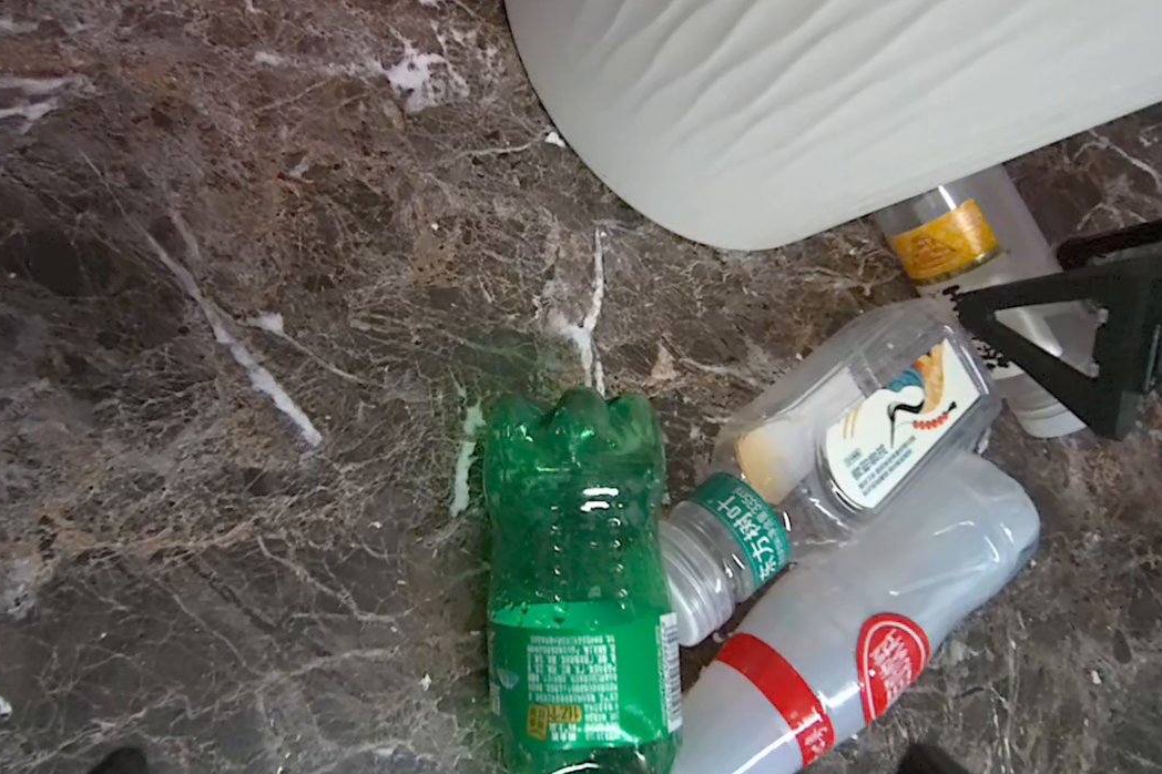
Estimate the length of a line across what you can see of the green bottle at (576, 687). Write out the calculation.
Physical span ≈ 5.6 cm
Endpoints: (493, 694), (678, 680)
Span in pixels = √((678 − 493)² + (694 − 680)²) = 186 px
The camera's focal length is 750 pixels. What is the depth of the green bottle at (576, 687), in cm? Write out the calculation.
Distance = focal length × physical span ÷ span in pixels = 750 × 5.6 ÷ 186 = 22.6 cm
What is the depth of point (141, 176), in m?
0.248
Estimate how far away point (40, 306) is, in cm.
22.8
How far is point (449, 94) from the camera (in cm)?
30.4
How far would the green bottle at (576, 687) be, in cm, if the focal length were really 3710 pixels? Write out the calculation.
Distance = focal length × physical span ÷ span in pixels = 3710 × 5.6 ÷ 186 = 111.7 cm
